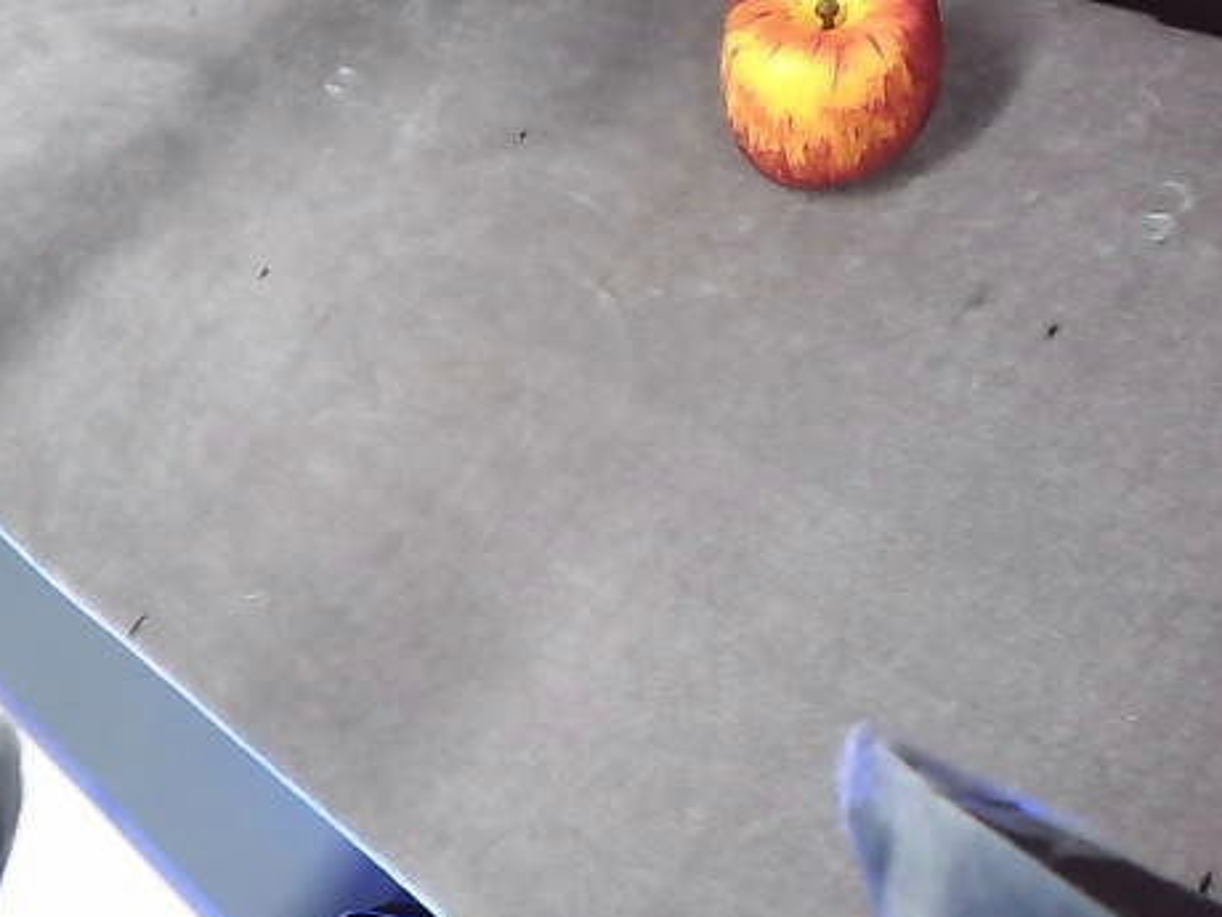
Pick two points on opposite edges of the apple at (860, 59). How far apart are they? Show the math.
True size ≈ 6.7 cm
Endpoints: (721, 59), (941, 59)
Apparent size = 941 - 721 = 220 px
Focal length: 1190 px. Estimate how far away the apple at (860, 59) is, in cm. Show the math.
Depth = focal length · true size / apparent size = 1190 · 6.7 / 220 = 36.2 cm
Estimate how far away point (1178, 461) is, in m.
0.340
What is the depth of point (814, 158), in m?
0.392
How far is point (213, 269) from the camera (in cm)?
51.7
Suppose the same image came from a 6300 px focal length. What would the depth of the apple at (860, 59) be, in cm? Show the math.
Depth = focal length · true size / apparent size = 6300 · 6.7 / 220 = 191.9 cm
